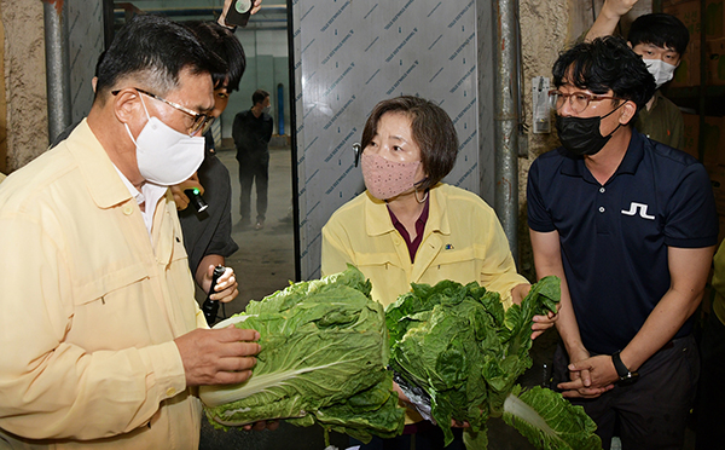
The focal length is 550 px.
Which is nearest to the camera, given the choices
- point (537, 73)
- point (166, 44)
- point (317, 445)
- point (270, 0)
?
point (166, 44)

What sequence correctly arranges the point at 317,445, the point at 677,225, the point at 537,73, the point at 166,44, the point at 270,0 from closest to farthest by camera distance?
the point at 166,44, the point at 677,225, the point at 317,445, the point at 537,73, the point at 270,0

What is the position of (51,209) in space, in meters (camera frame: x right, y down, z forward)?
(-0.87, -0.04, 1.55)

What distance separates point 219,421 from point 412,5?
14.6 ft

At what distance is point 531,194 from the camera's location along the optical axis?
111 inches

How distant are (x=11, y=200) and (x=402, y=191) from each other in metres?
1.55

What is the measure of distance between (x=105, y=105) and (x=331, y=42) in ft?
12.3

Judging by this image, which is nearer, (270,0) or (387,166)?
(387,166)

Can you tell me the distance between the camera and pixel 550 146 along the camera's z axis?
474 cm

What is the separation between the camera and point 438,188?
2715 mm

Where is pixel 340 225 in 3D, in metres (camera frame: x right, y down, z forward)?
(-0.10, 0.00, 2.59)

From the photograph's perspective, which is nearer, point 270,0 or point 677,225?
point 677,225

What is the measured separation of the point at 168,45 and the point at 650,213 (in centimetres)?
209

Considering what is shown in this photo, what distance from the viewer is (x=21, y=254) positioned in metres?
1.46

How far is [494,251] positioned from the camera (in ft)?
8.61

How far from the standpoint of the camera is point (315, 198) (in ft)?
17.7

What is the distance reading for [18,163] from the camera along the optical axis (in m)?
4.95

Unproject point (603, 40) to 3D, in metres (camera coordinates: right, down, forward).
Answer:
(1.14, -0.87, 2.62)

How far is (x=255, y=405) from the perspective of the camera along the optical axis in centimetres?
176

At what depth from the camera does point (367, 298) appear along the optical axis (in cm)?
187

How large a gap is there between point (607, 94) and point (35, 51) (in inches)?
189

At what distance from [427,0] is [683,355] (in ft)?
12.8

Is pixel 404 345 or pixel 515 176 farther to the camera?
pixel 515 176
